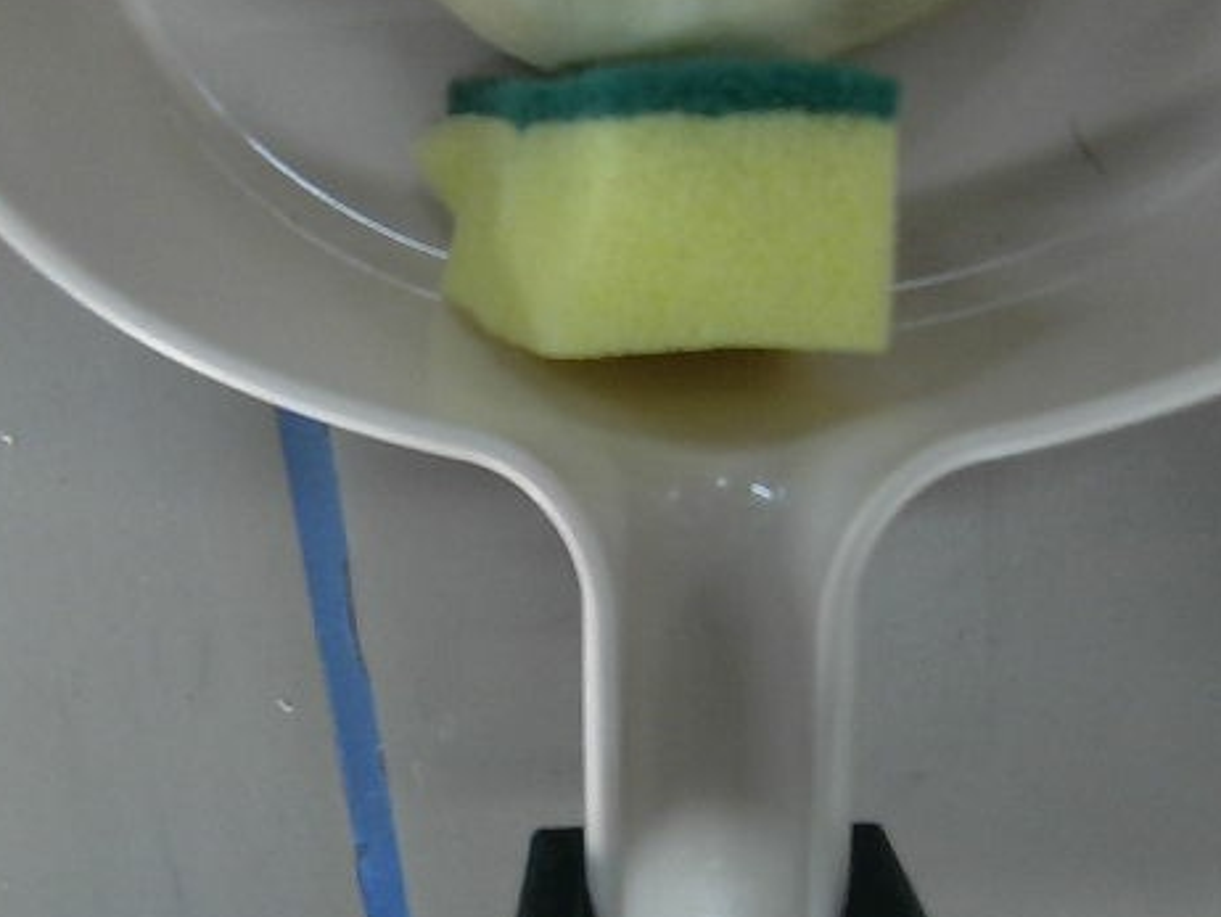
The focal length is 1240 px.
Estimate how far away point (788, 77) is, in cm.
15.3
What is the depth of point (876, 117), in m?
0.155
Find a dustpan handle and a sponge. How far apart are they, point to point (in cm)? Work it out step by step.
Dustpan handle: pixel (706, 881), depth ≈ 15.1 cm
Sponge: pixel (667, 236), depth ≈ 15.4 cm
Difference in the image plane ≈ 8.0 cm
Depth difference = 15.4 - 15.1 = 0.3 cm
Straight-line distance = √(difference in the image plane² + depth difference²) = √(8.0² + 0.3²) = 8.0 cm
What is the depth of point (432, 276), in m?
0.185
